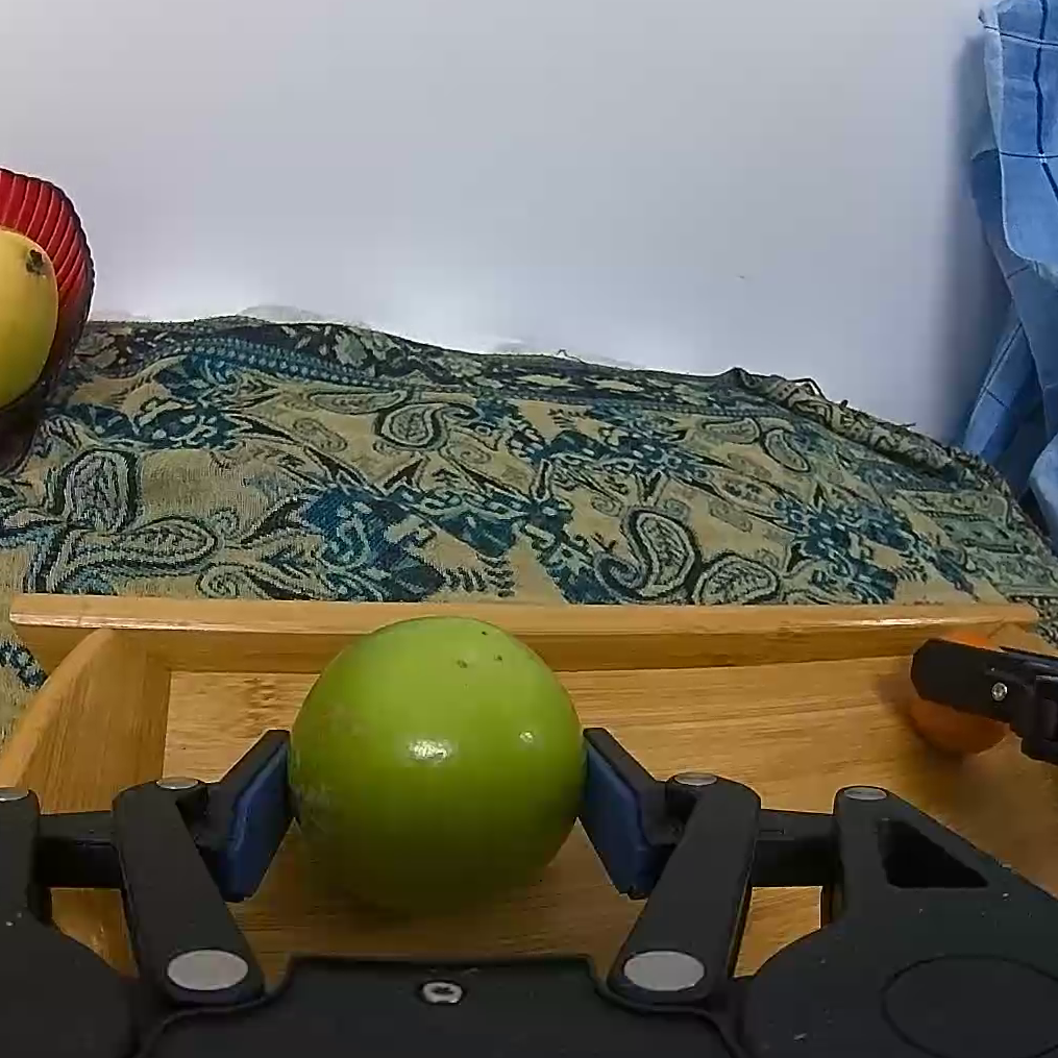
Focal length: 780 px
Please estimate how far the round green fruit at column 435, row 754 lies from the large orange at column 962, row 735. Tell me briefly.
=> 19 cm
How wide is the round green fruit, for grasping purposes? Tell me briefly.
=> 5 cm, roughly.
